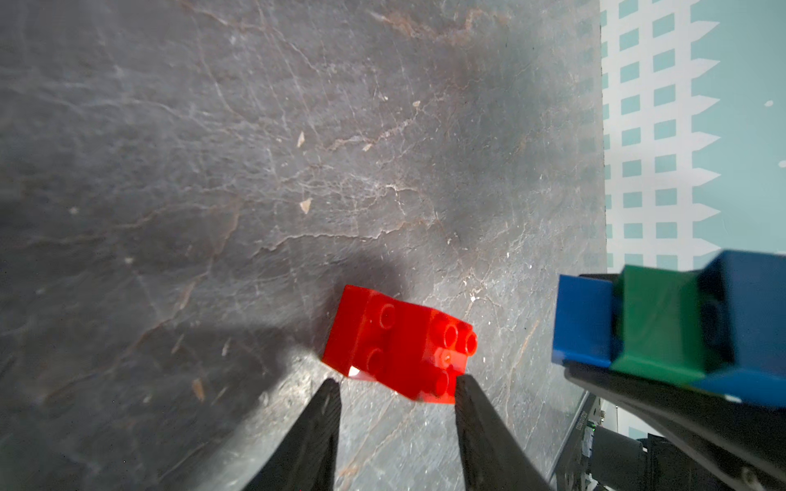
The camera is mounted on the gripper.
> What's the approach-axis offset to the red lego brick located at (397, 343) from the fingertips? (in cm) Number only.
1.8
